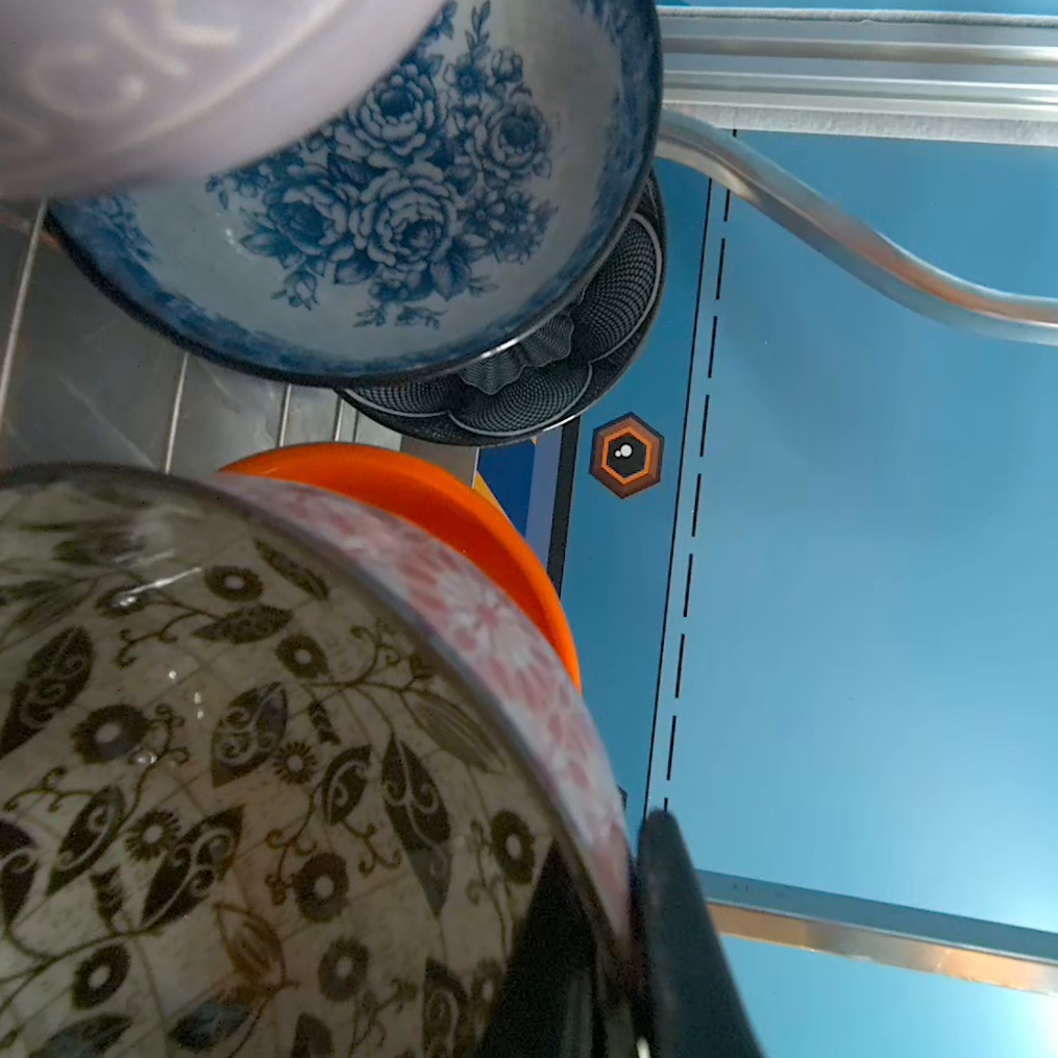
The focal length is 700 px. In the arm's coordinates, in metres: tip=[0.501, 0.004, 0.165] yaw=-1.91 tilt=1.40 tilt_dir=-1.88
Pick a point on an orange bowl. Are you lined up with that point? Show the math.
Orange bowl: pixel (380, 476)
Going straight down, the gripper lands at: (51, 752)
Offset right in the picture ≈ 0.064 m
Offset up in the picture ≈ 0.015 m
Picture right, in the arm's axes = (cos(yaw), sin(yaw)) = (cos(-1.91), sin(-1.91)) = (-0.333, -0.943)
Picture up, in the arm's axes = (-sin(yaw), cos(yaw)) = (0.943, -0.333)
Move = offset right × picture right + offset up × picture up = 0.064 × (-0.333, -0.943) + 0.015 × (0.943, -0.333) = (-0.007, -0.065) m
New position = tip + move = (0.501, 0.004) + (-0.007, -0.065) = (0.494, -0.061) m
Distance to move = √((-0.007)² + (-0.065)²) = 0.065 m
Lined up (within 0.02 m)? 0.065 ≥ 0.02, so no
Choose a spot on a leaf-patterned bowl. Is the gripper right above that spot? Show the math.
Leaf-patterned bowl: pixel (206, 771)
Going straight down, the gripper lands at: (51, 752)
Offset right in the picture ≈ 0.009 m
Offset up in the picture ≈ -0.011 m
Picture right, in the arm's axes = (cos(yaw), sin(yaw)) = (cos(-1.91), sin(-1.91)) = (-0.333, -0.943)
Picture up, in the arm's axes = (-sin(yaw), cos(yaw)) = (0.943, -0.333)
Move = offset right × picture right + offset up × picture up = 0.009 × (-0.333, -0.943) + (-0.011) × (0.943, -0.333) = (-0.013, -0.005) m
New position = tip + move = (0.501, 0.004) + (-0.013, -0.005) = (0.488, -0.001) m
Distance to move = √((-0.013)² + (-0.005)²) = 0.014 m
Lined up (within 0.02 m)? 0.014 < 0.02, so yes
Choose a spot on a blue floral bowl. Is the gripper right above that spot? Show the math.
Blue floral bowl: pixel (366, 260)
Going straight down, the gripper lands at: (51, 752)
Offset right in the picture ≈ 0.098 m
Offset up in the picture ≈ 0.053 m
Picture right, in the arm's axes = (cos(yaw), sin(yaw)) = (cos(-1.91), sin(-1.91)) = (-0.333, -0.943)
Picture up, in the arm's axes = (-sin(yaw), cos(yaw)) = (0.943, -0.333)
Move = offset right × picture right + offset up × picture up = 0.098 × (-0.333, -0.943) + 0.053 × (0.943, -0.333) = (0.017, -0.110) m
New position = tip + move = (0.501, 0.004) + (0.017, -0.110) = (0.518, -0.106) m
Distance to move = √(0.017² + (-0.110)²) = 0.111 m
Lined up (within 0.02 m)? 0.111 ≥ 0.02, so no
